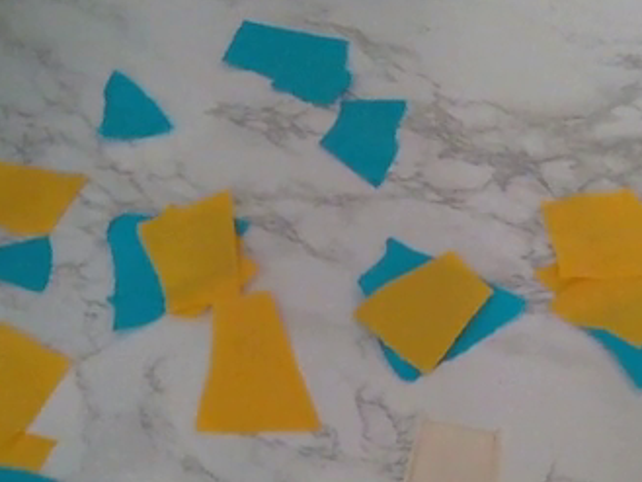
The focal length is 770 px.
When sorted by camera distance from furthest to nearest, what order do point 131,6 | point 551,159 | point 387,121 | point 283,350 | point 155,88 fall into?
point 131,6, point 155,88, point 387,121, point 551,159, point 283,350

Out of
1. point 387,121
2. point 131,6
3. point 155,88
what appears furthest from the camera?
point 131,6

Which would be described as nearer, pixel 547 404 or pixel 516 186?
pixel 547 404

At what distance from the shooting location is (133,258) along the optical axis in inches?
16.36

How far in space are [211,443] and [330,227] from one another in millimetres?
133

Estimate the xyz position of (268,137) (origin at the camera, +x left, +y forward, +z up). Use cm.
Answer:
(3.0, 46.4, 6.0)

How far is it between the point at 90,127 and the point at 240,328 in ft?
0.60

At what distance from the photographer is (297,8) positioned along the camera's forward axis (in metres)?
0.54

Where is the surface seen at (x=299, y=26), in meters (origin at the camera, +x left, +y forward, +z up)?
(0.013, 0.527, 0.142)

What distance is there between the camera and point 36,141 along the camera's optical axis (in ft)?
1.58

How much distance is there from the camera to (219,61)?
0.51 meters

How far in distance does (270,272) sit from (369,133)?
111mm

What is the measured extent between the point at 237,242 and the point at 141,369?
84mm

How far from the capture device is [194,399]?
1.184ft

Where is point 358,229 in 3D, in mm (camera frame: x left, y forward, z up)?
(-20, 415, 6)

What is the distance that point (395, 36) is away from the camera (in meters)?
0.51

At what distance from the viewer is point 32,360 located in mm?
384

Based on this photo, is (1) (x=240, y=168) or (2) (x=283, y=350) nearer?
(2) (x=283, y=350)

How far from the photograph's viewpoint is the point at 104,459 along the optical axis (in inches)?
13.65

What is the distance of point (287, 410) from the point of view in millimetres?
352

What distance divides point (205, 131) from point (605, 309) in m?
0.25

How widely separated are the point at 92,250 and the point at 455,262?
0.636ft

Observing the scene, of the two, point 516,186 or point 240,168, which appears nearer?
point 516,186
